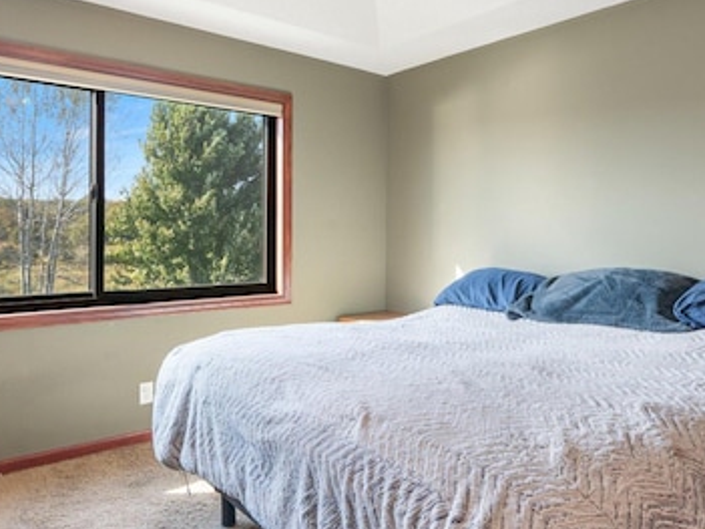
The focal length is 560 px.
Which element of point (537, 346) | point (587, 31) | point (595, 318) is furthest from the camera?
point (587, 31)

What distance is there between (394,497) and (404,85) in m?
3.47

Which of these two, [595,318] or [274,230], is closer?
[595,318]

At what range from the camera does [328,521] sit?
1.30 meters

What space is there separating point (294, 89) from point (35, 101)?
59.1 inches

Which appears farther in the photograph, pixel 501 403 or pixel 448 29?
pixel 448 29

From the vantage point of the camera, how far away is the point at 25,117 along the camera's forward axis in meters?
2.93

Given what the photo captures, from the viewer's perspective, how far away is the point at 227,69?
341cm

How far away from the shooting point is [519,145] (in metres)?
3.32

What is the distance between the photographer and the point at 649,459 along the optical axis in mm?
1057

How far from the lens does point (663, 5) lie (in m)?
2.62

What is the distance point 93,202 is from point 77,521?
159cm

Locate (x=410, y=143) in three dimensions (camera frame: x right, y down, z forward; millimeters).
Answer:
(443, -902, 4055)

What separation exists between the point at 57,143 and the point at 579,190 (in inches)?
112

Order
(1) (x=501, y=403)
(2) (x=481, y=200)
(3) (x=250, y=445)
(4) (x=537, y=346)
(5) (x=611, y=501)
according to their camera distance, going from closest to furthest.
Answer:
(5) (x=611, y=501), (1) (x=501, y=403), (3) (x=250, y=445), (4) (x=537, y=346), (2) (x=481, y=200)

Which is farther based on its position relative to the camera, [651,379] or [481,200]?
[481,200]

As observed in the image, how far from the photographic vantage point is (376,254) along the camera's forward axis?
424 cm

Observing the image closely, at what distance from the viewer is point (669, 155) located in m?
2.64

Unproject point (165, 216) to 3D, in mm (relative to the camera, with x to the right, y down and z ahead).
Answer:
(-1105, -300, 3399)

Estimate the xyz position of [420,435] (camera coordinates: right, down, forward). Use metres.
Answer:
(0.15, 0.36, 1.19)

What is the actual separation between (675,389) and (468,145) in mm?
2504

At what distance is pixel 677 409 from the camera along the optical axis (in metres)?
1.25

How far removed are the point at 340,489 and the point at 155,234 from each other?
2483 millimetres
